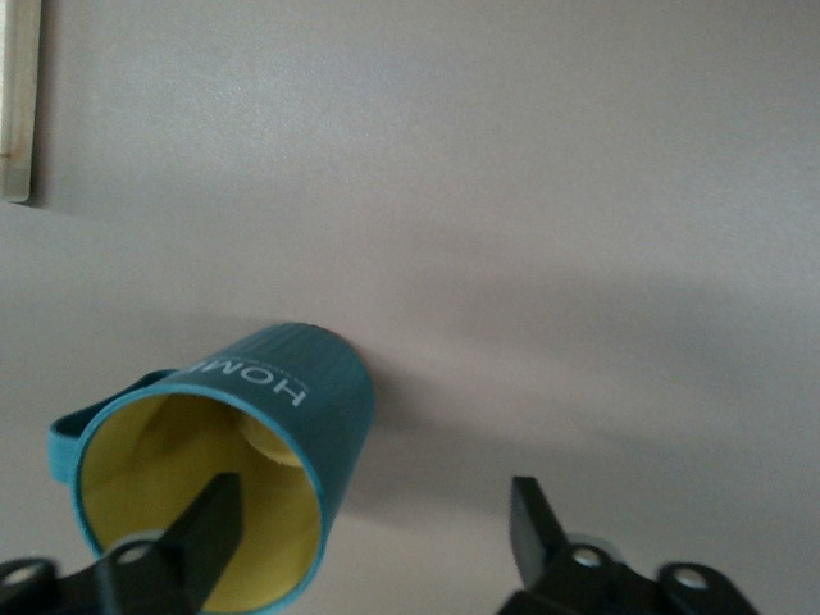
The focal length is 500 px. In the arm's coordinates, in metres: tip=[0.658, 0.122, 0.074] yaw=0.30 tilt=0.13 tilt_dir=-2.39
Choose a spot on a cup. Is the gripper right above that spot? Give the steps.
Cup: at (274, 410)
Where the gripper would land: (405, 412)
Offset right in the image ≈ -0.029 m
Offset up in the image ≈ 0.033 m
Image right, in the arm's axes = (cos(yaw), sin(yaw)) = (cos(0.30), sin(0.30)) = (0.955, 0.296)
Image up, in the arm's axes = (-sin(yaw), cos(yaw)) = (-0.296, 0.955)
Move = offset right × image right + offset up × image up = -0.029 × (0.955, 0.296) + 0.033 × (-0.296, 0.955) = (-0.037, 0.023) m
Target = tip + move = (0.658, 0.122) + (-0.037, 0.023) = (0.621, 0.145) m
Length of the move = √((-0.037)² + 0.023²) = 0.044 m
Lined up (within 0.02 m)? 0.044 ≥ 0.02, so no
